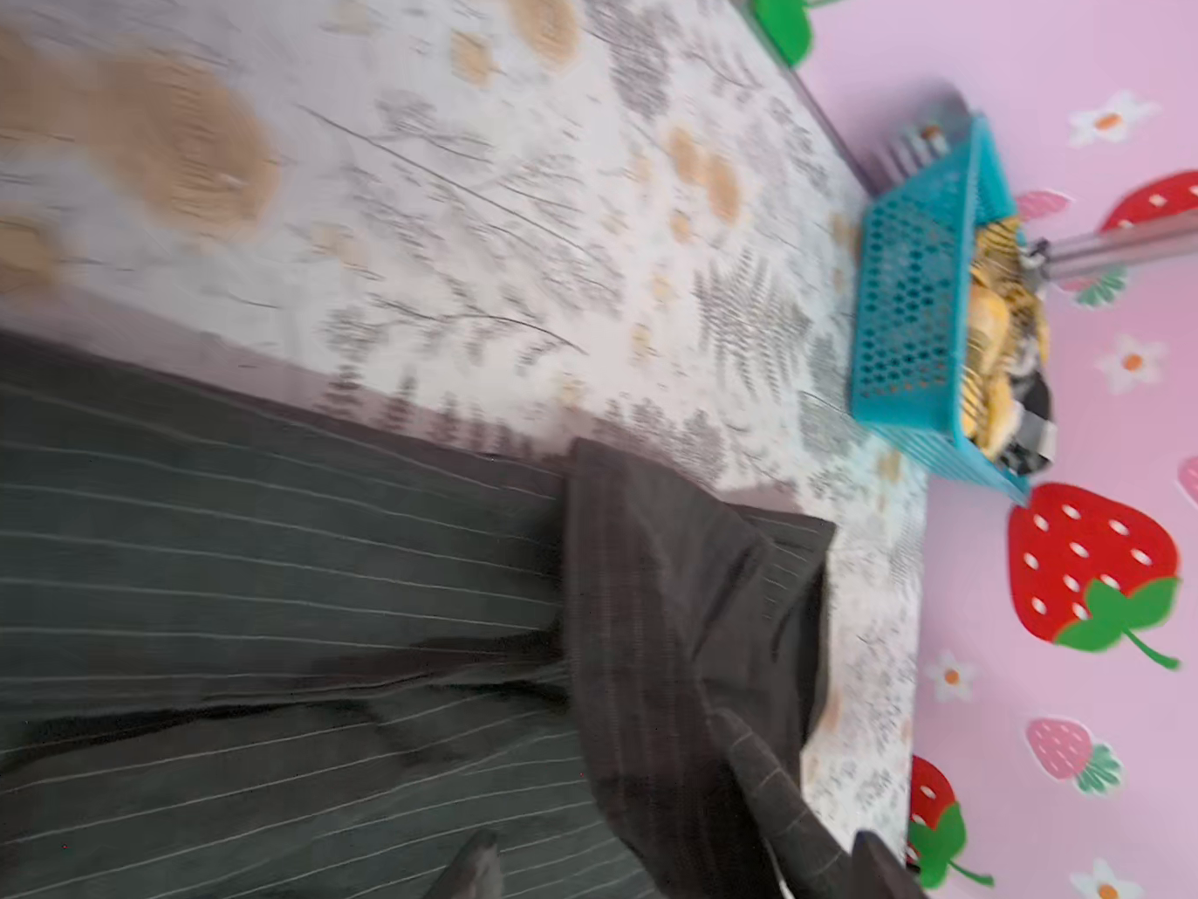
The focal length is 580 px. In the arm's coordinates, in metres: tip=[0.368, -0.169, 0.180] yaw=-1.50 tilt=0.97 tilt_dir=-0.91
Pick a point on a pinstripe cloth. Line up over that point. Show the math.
Pinstripe cloth: pixel (216, 681)
Going straight down, the gripper lands at: (298, 693)
Error right in the image: about -0.021 m
Error up in the image: about 0.006 m
Image right, in the arm's axes = (cos(yaw), sin(yaw)) = (cos(-1.50), sin(-1.50)) = (0.071, -0.997)
Image up, in the arm's axes = (-sin(yaw), cos(yaw)) = (0.997, 0.071)
Move = error right * image right + error up * image up = -0.021 * (0.071, -0.997) + 0.006 * (0.997, 0.071) = (0.004, 0.021) m
Target = tip + move = (0.368, -0.169) + (0.004, 0.021) = (0.372, -0.148) m
Length of the move = sqrt(0.004^2 + 0.021^2) = 0.021 m
Lined up to begin with (within 0.02 m)? 0.021 >= 0.02, so no
